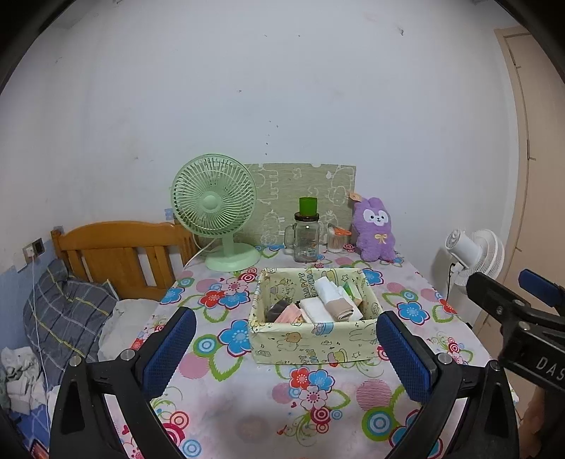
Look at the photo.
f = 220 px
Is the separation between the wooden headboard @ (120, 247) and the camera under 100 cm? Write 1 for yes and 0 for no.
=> 1
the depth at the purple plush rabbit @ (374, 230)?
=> About 63.5 cm.
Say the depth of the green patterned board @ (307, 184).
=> About 69.7 cm.
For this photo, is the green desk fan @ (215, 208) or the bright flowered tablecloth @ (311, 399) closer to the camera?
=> The bright flowered tablecloth.
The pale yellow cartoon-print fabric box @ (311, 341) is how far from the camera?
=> About 28.3 cm.
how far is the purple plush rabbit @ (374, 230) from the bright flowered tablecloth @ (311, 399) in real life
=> About 52.6 cm.
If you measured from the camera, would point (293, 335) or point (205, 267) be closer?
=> Point (293, 335).
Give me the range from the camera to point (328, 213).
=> About 73.8 cm.
